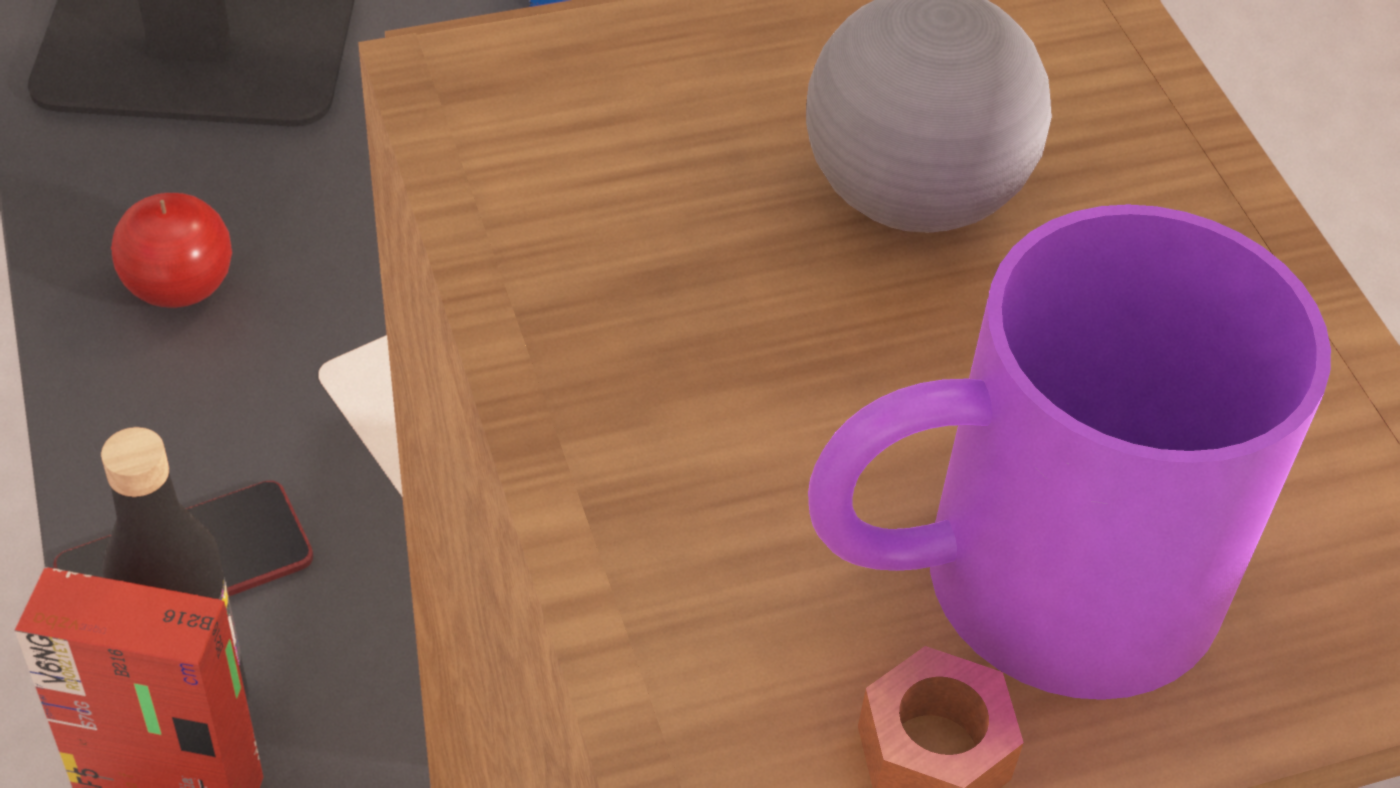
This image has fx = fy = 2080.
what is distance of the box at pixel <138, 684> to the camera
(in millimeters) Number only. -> 1038
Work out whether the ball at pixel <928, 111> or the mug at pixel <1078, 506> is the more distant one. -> ball
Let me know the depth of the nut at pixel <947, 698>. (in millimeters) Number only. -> 480
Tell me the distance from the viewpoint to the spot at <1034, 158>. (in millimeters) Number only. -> 558
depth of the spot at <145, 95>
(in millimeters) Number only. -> 1508
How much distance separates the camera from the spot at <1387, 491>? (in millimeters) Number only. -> 536
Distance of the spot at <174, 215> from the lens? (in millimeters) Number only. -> 1350
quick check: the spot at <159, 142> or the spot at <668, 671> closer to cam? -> spot at <668, 671>
